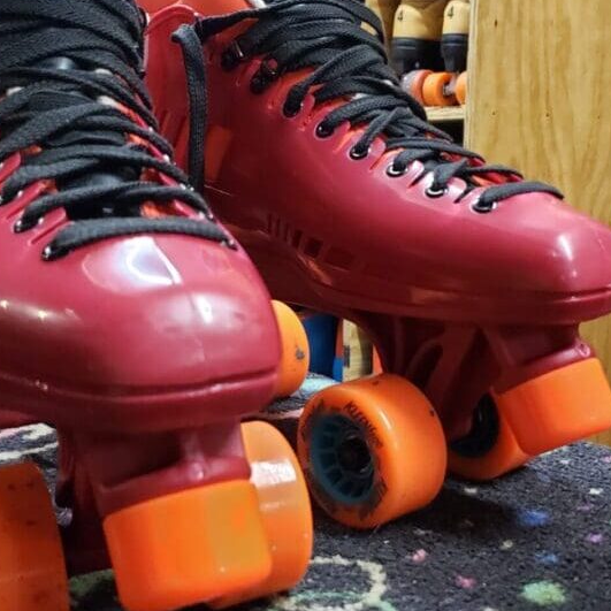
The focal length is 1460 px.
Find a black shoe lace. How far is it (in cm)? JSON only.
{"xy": [343, 82], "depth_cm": 62.6}
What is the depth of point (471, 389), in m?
0.625
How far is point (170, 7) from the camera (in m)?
0.672
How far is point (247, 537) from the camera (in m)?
0.441
